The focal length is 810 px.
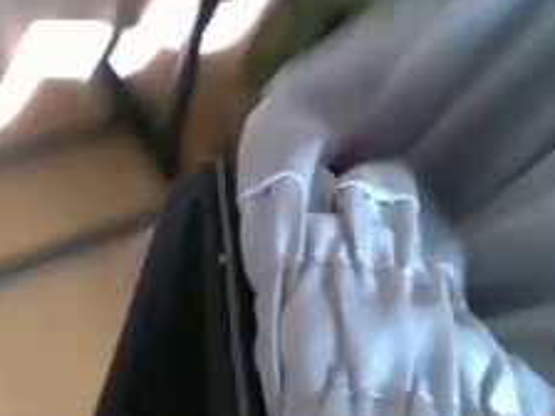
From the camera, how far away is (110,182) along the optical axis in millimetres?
1088

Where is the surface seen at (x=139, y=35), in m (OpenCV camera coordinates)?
(-0.202, -0.253, 1.180)

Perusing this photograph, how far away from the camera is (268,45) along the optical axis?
72.0cm

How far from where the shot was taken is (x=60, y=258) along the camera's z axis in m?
1.013

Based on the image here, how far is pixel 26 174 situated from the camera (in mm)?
1060

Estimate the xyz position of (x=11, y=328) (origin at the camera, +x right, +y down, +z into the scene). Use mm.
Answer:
(-321, 143, 954)

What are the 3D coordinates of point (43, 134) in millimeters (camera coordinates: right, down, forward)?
(-321, -102, 1093)

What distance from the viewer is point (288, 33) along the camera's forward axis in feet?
2.277

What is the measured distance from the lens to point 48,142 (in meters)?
1.090

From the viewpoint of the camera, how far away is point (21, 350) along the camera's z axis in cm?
94.4

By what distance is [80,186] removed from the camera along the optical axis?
1.072 metres

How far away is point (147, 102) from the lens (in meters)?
1.140
